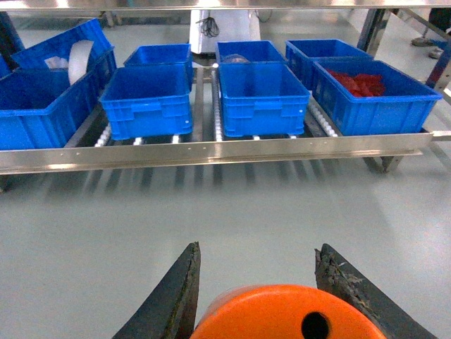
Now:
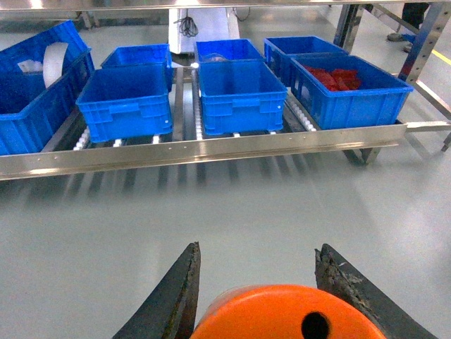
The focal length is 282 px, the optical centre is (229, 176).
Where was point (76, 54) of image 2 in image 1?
[100, 51]
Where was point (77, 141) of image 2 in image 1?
[99, 138]
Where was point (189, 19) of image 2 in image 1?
[211, 19]
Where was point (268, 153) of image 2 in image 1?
[287, 157]
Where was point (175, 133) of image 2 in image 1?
[194, 134]
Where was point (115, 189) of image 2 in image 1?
[132, 187]
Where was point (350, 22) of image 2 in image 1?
[376, 25]
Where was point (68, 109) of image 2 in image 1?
[90, 106]
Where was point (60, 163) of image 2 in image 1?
[82, 159]
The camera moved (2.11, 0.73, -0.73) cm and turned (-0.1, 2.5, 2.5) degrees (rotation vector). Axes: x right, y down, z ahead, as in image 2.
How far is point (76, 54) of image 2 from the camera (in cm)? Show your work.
Same point in image 1: (100, 51)
Lens distortion: small
Without the rotation = (100, 51) rotated by (0.1, -2.5, -2.5) degrees = (79, 54)
Disparity in x = 79 - 76 = 3 px, too small to triangulate
Depth by eye ≈ 149.2 cm
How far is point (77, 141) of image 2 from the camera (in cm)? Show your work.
Same point in image 1: (99, 138)
Lens distortion: small
Without the rotation = (99, 138) rotated by (0.1, -2.5, -2.5) degrees = (82, 143)
Disparity in x = 82 - 77 = 5 px, too small to triangulate
Depth by eye ≈ 113.9 cm
